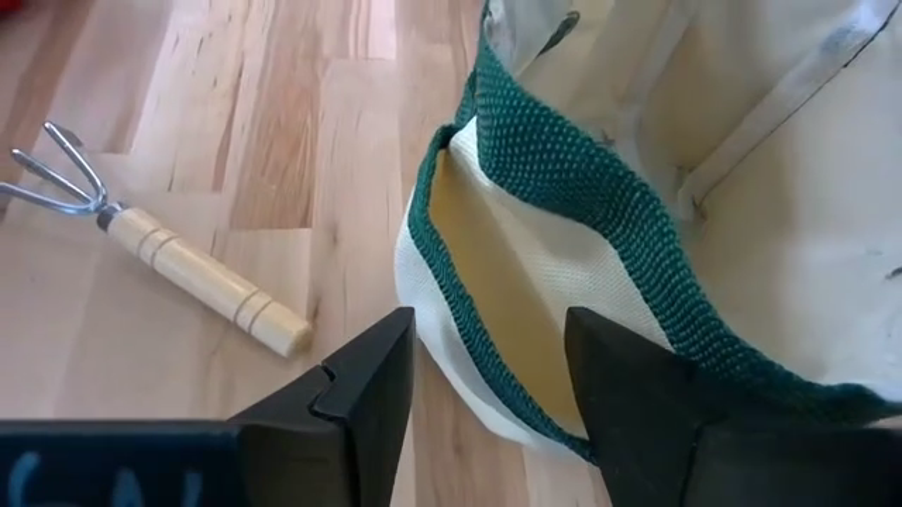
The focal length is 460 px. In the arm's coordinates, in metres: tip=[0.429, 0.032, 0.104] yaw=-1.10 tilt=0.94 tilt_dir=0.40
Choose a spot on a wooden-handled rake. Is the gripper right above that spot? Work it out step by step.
Wooden-handled rake: at (155, 254)
Spot straight below the gripper: (458, 430)
Error right in the picture ≈ -0.130 m
Error up in the picture ≈ 0.060 m
Picture right, in the arm's axes = (cos(yaw), sin(yaw)) = (cos(-1.10), sin(-1.10)) = (0.454, -0.891)
Picture up, in the arm's axes = (-sin(yaw), cos(yaw)) = (0.891, 0.454)
Move = error right × picture right + error up × picture up = -0.130 × (0.454, -0.891) + 0.060 × (0.891, 0.454) = (-0.006, 0.143) m
New position = tip + move = (0.429, 0.032) + (-0.006, 0.143) = (0.423, 0.175) m
Distance to move = √((-0.006)² + 0.143²) = 0.143 m
Lined up (within 0.02 m)? 0.143 ≥ 0.02, so no
